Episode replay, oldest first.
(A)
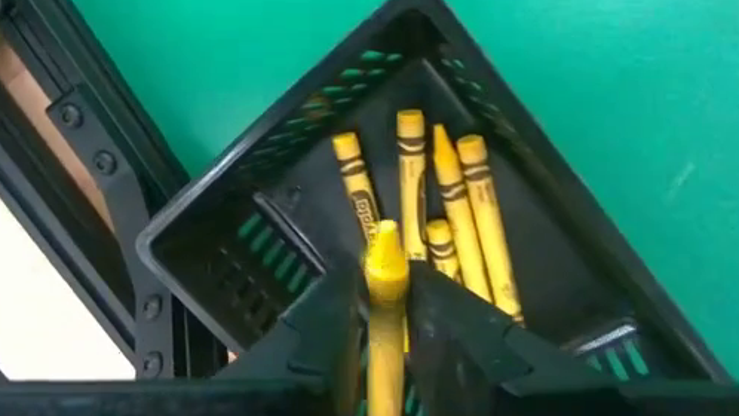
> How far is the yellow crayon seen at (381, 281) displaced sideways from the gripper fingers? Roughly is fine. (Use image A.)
left by 2 millimeters
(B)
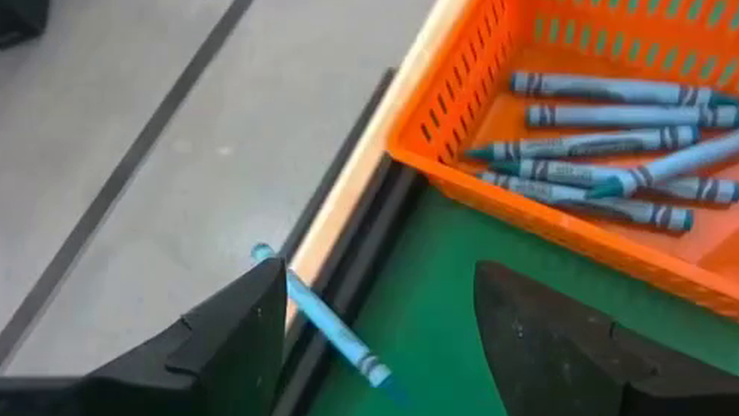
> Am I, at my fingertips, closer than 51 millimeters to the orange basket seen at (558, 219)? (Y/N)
N
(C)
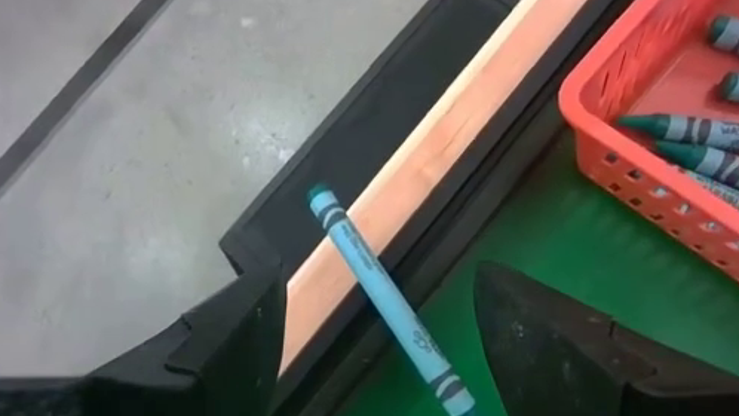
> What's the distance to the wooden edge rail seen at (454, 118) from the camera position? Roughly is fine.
181 millimeters
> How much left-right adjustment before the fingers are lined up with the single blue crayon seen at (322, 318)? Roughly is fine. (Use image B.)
left by 17 millimeters
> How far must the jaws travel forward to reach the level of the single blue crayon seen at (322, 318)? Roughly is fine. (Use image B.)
70 millimeters
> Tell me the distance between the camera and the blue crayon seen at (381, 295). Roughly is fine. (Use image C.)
147 millimeters
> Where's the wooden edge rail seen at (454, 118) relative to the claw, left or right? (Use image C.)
right
